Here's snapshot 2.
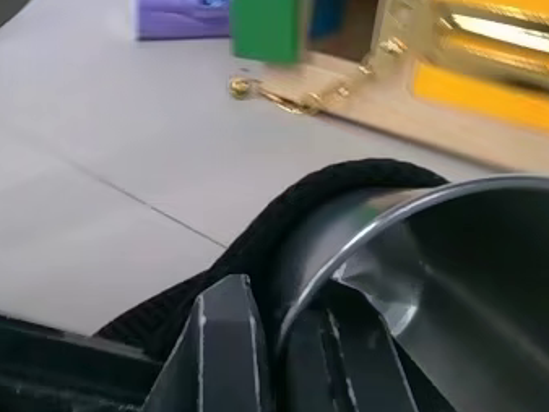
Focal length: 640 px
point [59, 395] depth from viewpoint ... 0.092 m.
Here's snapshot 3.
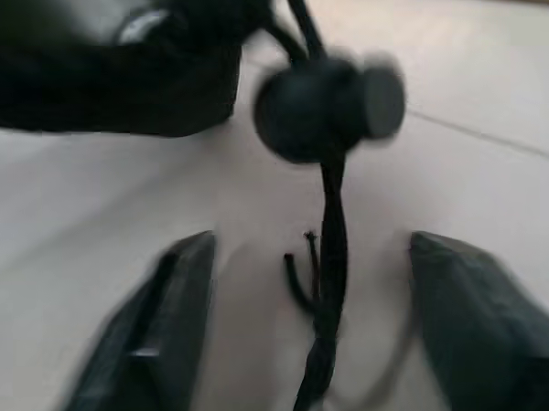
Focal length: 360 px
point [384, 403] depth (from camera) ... 0.083 m.
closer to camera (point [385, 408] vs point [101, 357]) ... Point [101, 357].
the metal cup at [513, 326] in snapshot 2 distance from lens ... 0.120 m.
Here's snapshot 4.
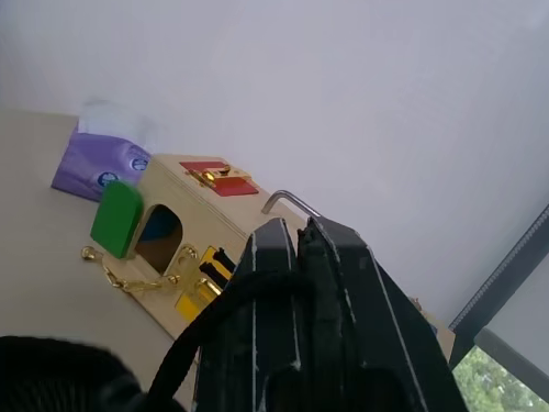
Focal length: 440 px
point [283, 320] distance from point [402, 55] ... 0.646 m.
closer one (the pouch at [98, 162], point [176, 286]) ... Point [176, 286].
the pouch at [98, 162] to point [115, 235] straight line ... 0.131 m.
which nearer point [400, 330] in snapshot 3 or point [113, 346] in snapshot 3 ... Point [113, 346] in snapshot 3.
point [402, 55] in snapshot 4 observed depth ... 0.634 m.
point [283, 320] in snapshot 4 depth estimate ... 0.063 m.
